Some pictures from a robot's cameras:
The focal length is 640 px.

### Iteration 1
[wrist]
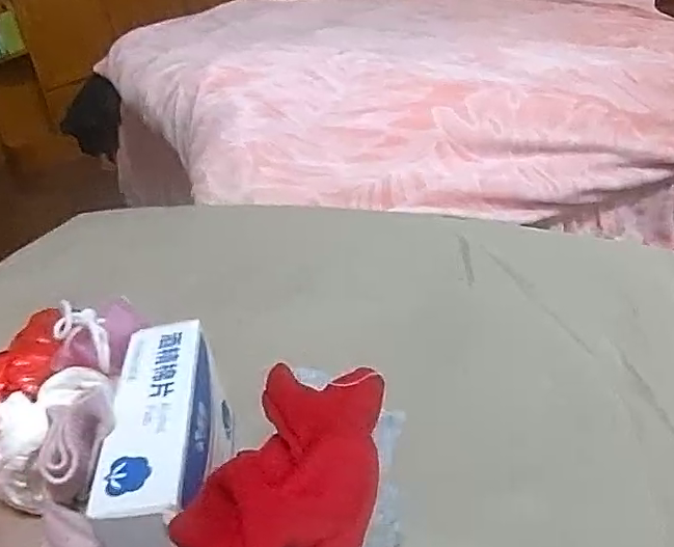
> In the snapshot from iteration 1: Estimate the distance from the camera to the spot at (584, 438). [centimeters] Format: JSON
{"result_cm": 24.9}

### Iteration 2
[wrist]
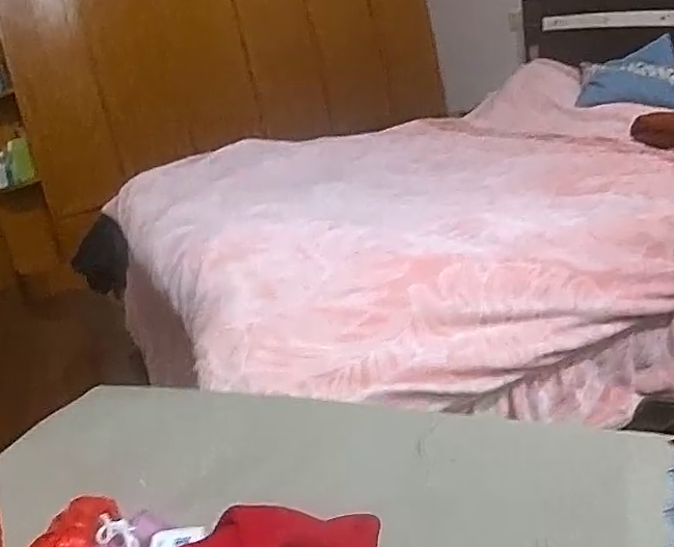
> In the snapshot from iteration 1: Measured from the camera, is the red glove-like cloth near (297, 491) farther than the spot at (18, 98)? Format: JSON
{"result": false}

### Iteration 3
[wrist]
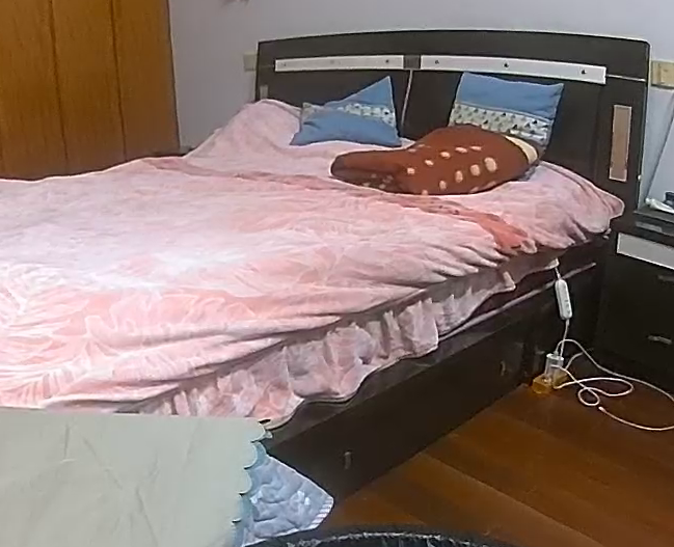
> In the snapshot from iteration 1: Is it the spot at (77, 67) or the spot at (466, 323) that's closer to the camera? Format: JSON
{"result": "spot at (466, 323)"}
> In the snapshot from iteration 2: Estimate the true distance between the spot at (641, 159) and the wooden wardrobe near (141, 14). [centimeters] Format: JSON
{"result_cm": 254.8}
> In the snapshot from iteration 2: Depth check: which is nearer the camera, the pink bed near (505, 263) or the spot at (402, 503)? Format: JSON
{"result": "spot at (402, 503)"}
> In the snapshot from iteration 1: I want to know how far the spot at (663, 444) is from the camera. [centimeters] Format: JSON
{"result_cm": 23.9}
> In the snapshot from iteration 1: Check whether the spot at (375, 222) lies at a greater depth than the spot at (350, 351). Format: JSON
{"result": true}
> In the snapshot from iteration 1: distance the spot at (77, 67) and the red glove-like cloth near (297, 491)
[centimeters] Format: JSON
{"result_cm": 318.9}
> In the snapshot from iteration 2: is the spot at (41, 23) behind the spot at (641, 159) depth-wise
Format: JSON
{"result": true}
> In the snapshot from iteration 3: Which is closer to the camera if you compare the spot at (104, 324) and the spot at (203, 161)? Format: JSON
{"result": "spot at (104, 324)"}
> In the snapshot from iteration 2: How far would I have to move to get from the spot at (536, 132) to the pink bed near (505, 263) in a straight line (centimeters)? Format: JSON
{"result_cm": 129.6}
